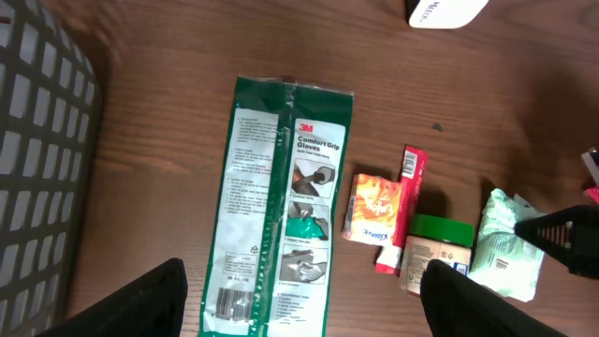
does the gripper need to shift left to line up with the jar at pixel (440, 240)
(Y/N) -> N
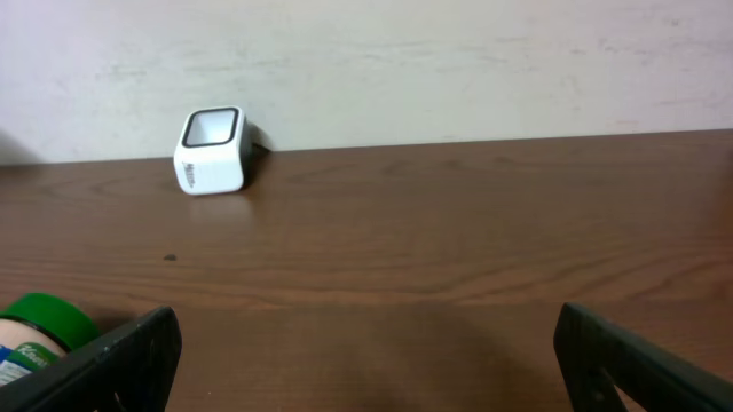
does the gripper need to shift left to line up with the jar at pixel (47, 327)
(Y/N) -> Y
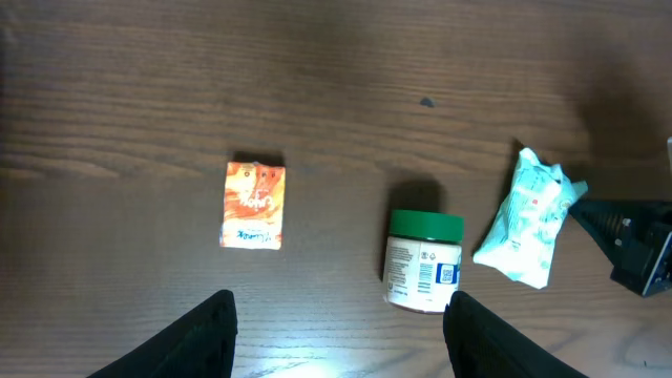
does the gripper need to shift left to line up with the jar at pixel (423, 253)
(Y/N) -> N
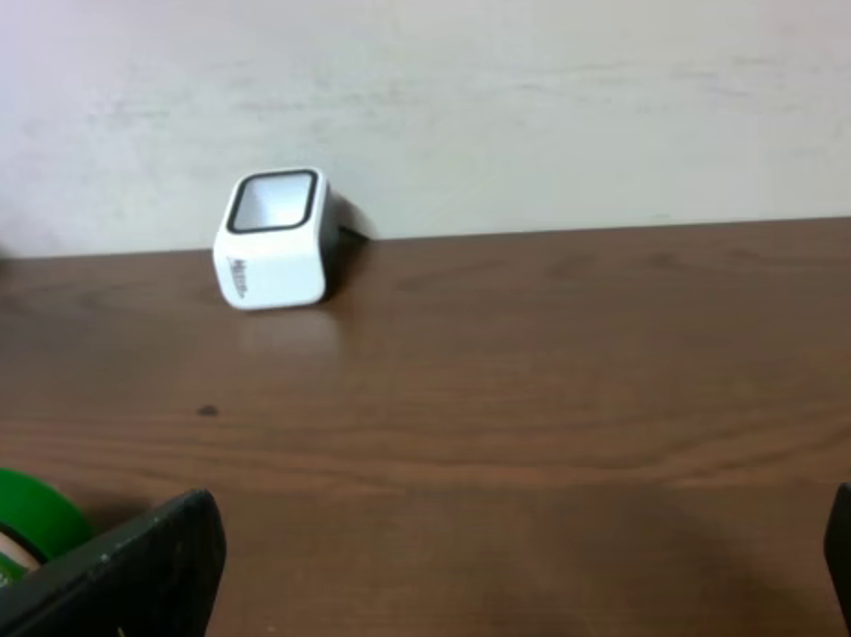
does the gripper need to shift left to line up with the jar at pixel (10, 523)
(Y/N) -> Y
